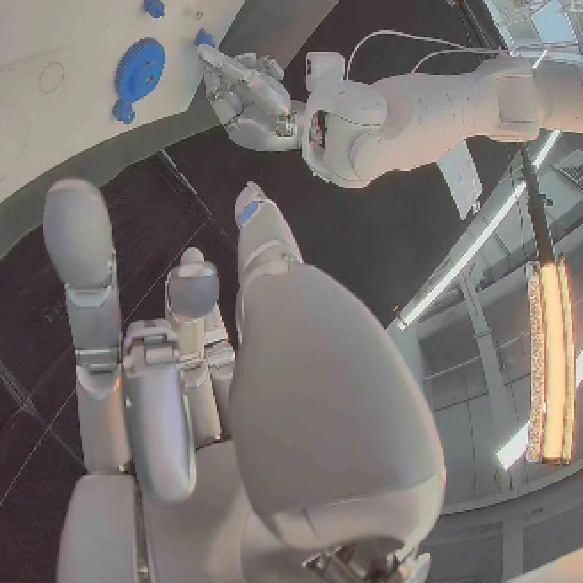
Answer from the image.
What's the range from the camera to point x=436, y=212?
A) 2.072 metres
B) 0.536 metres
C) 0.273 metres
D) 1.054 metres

D

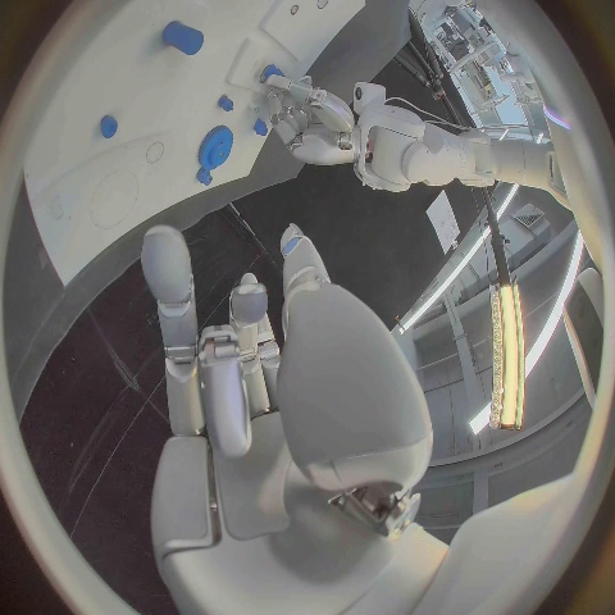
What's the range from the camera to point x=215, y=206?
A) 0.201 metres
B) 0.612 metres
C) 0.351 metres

C

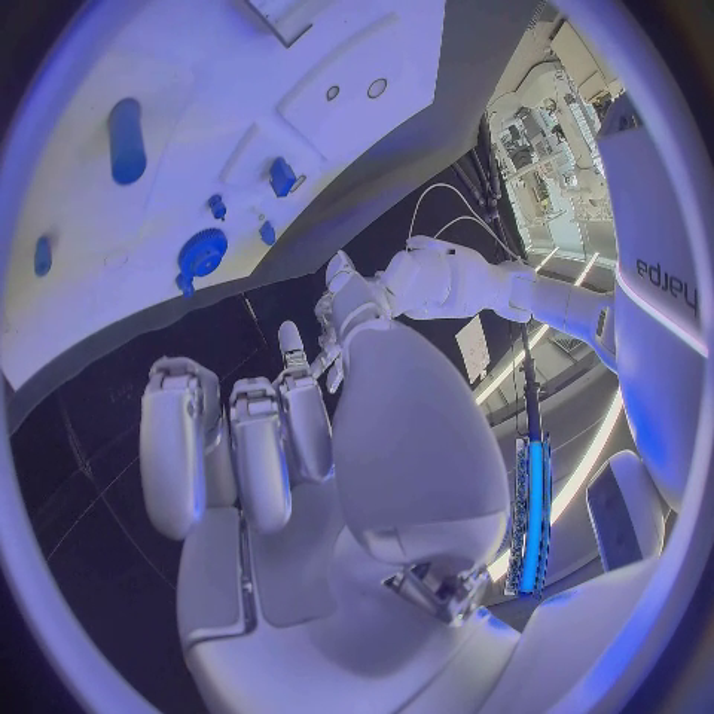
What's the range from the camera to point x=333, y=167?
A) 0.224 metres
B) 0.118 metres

A

